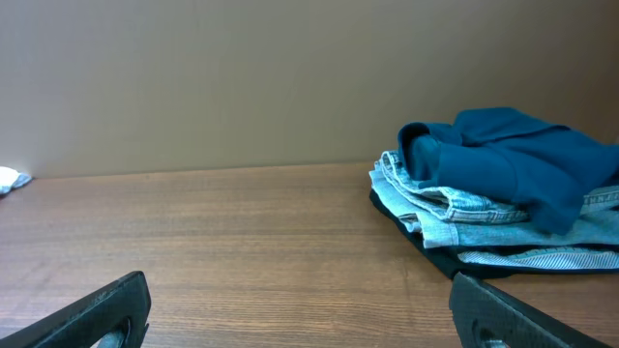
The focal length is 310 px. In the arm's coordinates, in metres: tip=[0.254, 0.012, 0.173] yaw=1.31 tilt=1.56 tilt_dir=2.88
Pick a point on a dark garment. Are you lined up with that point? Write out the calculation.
Dark garment: at (518, 159)
Going straight down, the gripper lands: below the picture
Offset right in the picture ≈ 0.214 m
Offset up in the picture ≈ 0.230 m
Picture right, in the arm's axes = (cos(yaw), sin(yaw)) = (cos(1.31), sin(1.31)) = (0.258, 0.966)
Picture up, in the arm's axes = (-sin(yaw), cos(yaw)) = (-0.966, 0.258)
Move = offset right · picture right + offset up · picture up = 0.214 · (0.258, 0.966) + 0.230 · (-0.966, 0.258) = (-0.167, 0.266) m
Goal = tip + move = (0.254, 0.012) + (-0.167, 0.266) = (0.087, 0.278) m
Distance to move = √((-0.167)² + 0.266²) = 0.314 m
Lined up (within 0.02 m)? 0.314 ≥ 0.02, so no
